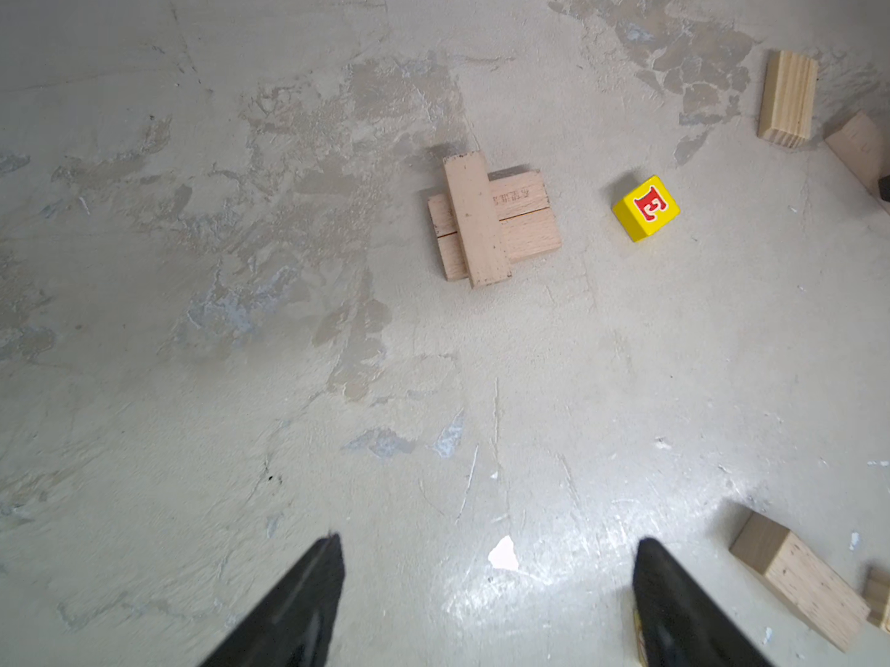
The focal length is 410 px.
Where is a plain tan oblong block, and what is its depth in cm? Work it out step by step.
Location: (793, 573)
Opposite edges: (781, 600), (820, 559)
Apparent span = √((820 - 781)² + (600 - 559)²) = 57 px
Real span ≈ 3.1 cm
Depth = focal length × real span / apparent span = 410 × 3.1 / 57 = 22.3 cm
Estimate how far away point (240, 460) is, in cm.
24.0
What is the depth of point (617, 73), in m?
0.300
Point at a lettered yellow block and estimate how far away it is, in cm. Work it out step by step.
Location: (645, 211)
Opposite edges: (623, 226), (668, 193)
Apparent span = √((668 - 623)² + (226 - 193)²) = 56 px
Real span ≈ 3.4 cm
Depth = focal length × real span / apparent span = 410 × 3.4 / 56 = 24.9 cm
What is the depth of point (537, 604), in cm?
24.3
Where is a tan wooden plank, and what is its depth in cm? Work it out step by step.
Location: (489, 268)
Opposite edges: (462, 154), (493, 283)
Apparent span = √((493 - 462)² + (283 - 154)²) = 133 px
Real span ≈ 7.5 cm
Depth = focal length × real span / apparent span = 410 × 7.5 / 133 = 23.1 cm
